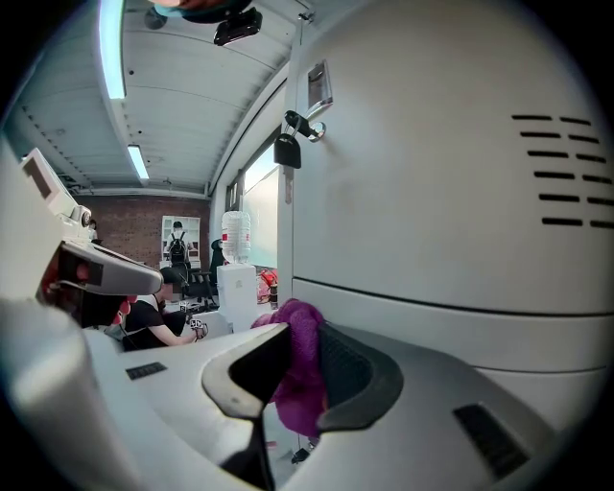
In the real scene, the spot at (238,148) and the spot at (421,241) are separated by 264.9 centimeters, point to point.
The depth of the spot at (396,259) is 7.3 centimeters.
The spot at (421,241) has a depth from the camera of 6.3 centimeters.
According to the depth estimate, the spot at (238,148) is 186.9 centimeters from the camera.
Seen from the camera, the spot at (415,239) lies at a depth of 6.6 centimeters.
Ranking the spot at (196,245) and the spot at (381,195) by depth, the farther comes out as the spot at (196,245).
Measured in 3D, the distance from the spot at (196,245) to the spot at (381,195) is 449.1 centimeters.
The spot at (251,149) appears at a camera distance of 194.1 centimeters.
